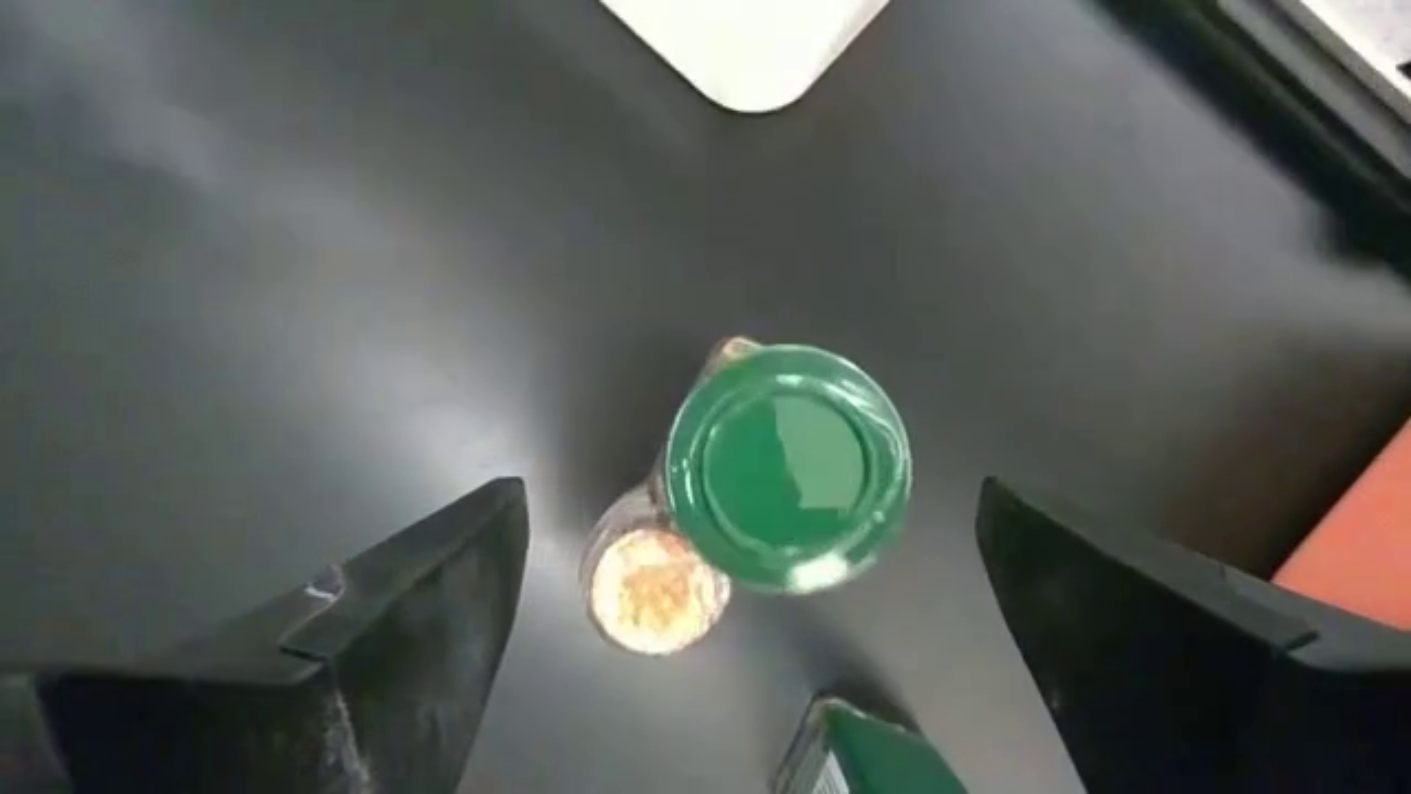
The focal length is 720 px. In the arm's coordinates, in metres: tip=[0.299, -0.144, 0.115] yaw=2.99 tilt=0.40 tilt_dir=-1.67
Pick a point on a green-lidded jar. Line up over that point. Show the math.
Green-lidded jar: pixel (788, 468)
Spot straight below the gripper: (763, 501)
Offset right in the image ≈ 0.004 m
Offset up in the image ≈ 0.006 m
Image right, in the arm's axes = (cos(yaw), sin(yaw)) = (cos(2.99), sin(2.99)) = (-0.989, 0.151)
Image up, in the arm's axes = (-sin(yaw), cos(yaw)) = (-0.151, -0.989)
Move = offset right · image right + offset up · image up = 0.004 · (-0.989, 0.151) + 0.006 · (-0.151, -0.989) = (-0.005, -0.005) m
Goal = tip + move = (0.299, -0.144) + (-0.005, -0.005) = (0.294, -0.149) m
Length of the move = √((-0.005)² + (-0.005)²) = 0.007 m
Lined up already (within 0.02 m)? 0.007 < 0.02, so yes
